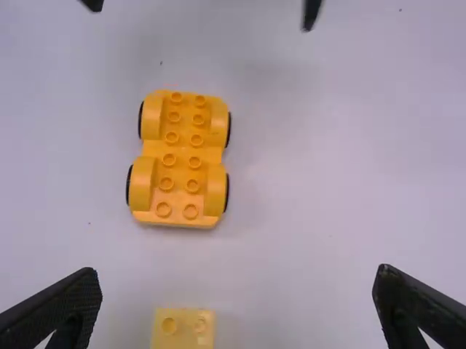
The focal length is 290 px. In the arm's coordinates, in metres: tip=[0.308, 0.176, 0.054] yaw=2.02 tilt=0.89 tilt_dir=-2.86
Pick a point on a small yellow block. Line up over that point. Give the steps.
Small yellow block: at (183, 329)
Going straight down, the gripper lands at: (206, 293)
Gap right in the image ≈ -0.013 m
Gap up in the image ≈ -0.018 m
Image right, in the arm's axes = (cos(yaw), sin(yaw)) = (cos(2.02), sin(2.02)) = (-0.434, 0.901)
Image up, in the arm's axes = (-sin(yaw), cos(yaw)) = (-0.901, -0.434)
Move = gap right · image right + gap up · image up = -0.013 · (-0.434, 0.901) + (-0.018) · (-0.901, -0.434) = (0.022, -0.004) m
New position = tip + move = (0.308, 0.176) + (0.022, -0.004) = (0.330, 0.172) m
Distance to move = √(0.022² + (-0.004)²) = 0.022 m
Lined up before moving (within 0.02 m)? 0.022 ≥ 0.02, so no
